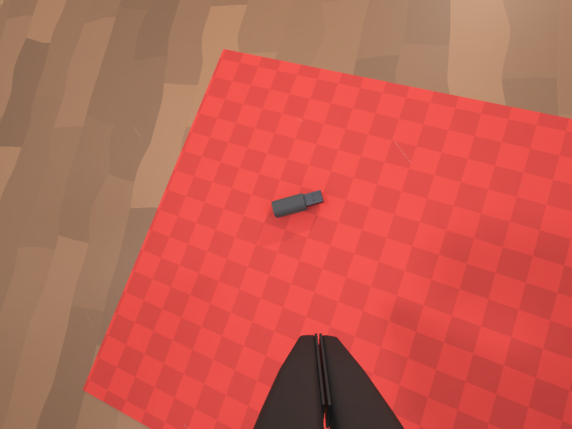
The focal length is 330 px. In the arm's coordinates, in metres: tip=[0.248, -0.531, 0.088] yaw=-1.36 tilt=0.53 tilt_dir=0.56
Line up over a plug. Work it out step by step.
Plug: pixel (296, 203)
Where the gripper would land: (336, 311)
Gap right in the picture ≈ -0.025 m
Gap up in the picture ≈ 0.069 m
Picture right, in the arm's axes = (cos(yaw), sin(yaw)) = (cos(-1.36), sin(-1.36)) = (0.209, -0.978)
Picture up, in the arm's axes = (-sin(yaw), cos(yaw)) = (0.978, 0.209)
Move = gap right × picture right + gap up × picture up = -0.025 × (0.209, -0.978) + 0.069 × (0.978, 0.209) = (0.062, 0.039) m
Goal = tip + move = (0.248, -0.531) + (0.062, 0.039) = (0.310, -0.492) m
Length of the move = √(0.062² + 0.039²) = 0.073 m
Lined up to begin with (within 0.02 m)? 0.073 ≥ 0.02, so no
